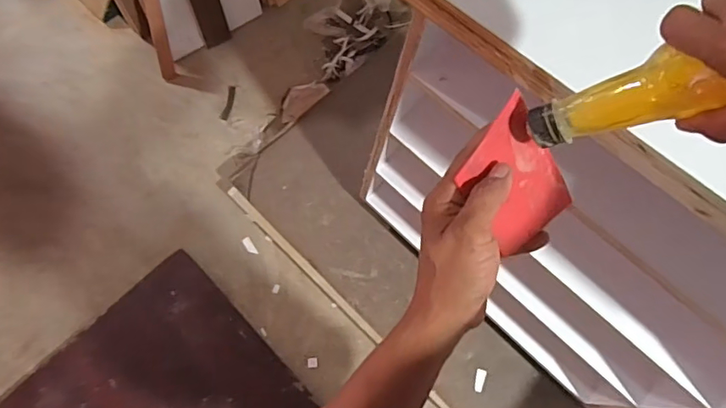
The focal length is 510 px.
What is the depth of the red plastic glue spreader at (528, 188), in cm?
38.0
